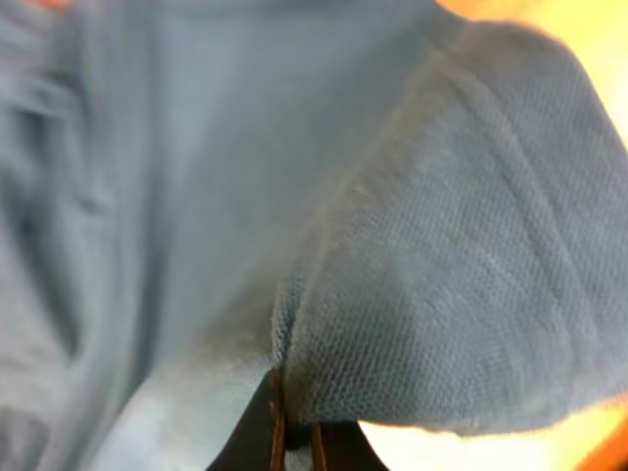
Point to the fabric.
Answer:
[414, 262]

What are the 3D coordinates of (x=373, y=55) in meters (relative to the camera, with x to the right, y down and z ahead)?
(0.037, -0.111, 0.263)

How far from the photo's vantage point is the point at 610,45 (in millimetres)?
246

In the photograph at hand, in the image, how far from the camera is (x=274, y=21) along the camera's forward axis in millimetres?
268

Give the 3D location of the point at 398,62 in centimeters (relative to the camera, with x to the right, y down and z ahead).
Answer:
(5.2, -10.6, 25.9)

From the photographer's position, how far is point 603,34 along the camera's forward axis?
245 mm

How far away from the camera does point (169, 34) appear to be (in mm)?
282

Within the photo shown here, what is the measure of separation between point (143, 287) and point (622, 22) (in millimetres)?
355

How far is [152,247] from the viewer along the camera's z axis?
1.042 feet

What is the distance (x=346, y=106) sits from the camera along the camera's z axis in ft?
0.885

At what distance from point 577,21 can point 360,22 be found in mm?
125

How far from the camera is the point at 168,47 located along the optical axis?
0.284 meters

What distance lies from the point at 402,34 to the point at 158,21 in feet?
0.530

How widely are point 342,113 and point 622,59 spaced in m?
0.164

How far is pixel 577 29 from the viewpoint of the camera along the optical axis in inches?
9.73
